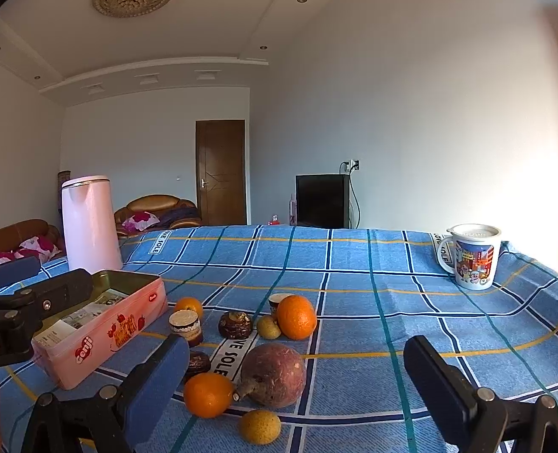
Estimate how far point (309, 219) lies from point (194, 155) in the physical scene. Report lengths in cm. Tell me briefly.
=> The 3D distance between point (194, 155) and point (309, 219) comes to 293.4 centimeters.
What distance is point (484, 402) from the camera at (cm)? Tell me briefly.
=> The distance between the lens and point (484, 402) is 4.4 centimeters.
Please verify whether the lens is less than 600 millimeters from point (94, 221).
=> yes
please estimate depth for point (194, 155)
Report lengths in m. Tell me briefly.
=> Point (194, 155) has a depth from the camera of 4.232 meters.
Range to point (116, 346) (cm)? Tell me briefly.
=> Along the camera's viewing axis, point (116, 346) is 22.4 centimeters out.
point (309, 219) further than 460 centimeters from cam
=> no
